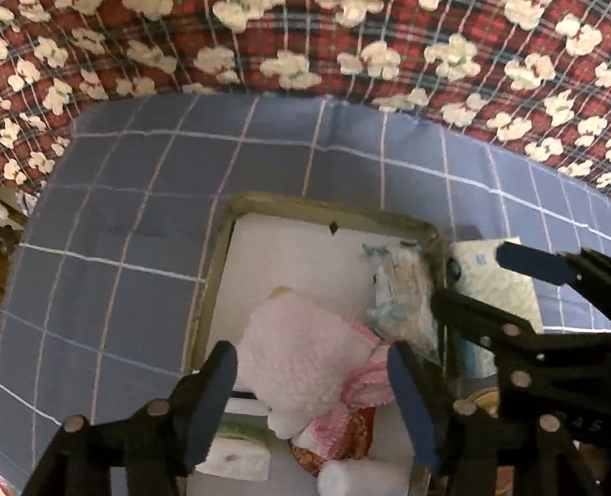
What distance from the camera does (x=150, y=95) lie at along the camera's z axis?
38.3 cm

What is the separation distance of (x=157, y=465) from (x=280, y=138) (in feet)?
1.16

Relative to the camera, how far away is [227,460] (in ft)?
0.50

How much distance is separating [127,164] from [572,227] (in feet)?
2.16

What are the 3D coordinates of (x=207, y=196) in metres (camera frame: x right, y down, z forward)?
(-0.105, -0.056, 0.314)

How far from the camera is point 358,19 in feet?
0.83

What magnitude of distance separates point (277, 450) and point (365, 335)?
0.414 ft

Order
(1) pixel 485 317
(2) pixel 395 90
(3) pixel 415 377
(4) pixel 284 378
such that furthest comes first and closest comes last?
(2) pixel 395 90
(4) pixel 284 378
(1) pixel 485 317
(3) pixel 415 377

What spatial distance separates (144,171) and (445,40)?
0.38 metres

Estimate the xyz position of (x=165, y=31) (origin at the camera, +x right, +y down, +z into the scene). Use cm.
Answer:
(-16.4, -25.8, 26.5)

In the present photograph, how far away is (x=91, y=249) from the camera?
277 mm

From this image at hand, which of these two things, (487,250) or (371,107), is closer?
(487,250)

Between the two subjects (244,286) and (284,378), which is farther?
(244,286)

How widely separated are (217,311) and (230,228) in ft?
0.26

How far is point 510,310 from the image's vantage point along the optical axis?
9.09 inches

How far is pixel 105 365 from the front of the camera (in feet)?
0.76

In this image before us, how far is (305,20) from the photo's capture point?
26.1 centimetres

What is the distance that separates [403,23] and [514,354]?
324 mm

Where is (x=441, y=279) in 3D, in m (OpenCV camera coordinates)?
(0.118, 0.026, 0.246)

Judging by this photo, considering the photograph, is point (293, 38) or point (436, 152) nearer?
point (293, 38)

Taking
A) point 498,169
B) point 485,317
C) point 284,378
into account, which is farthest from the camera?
point 498,169

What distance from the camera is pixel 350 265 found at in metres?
0.28

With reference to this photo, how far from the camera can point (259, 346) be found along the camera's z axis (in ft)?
0.56
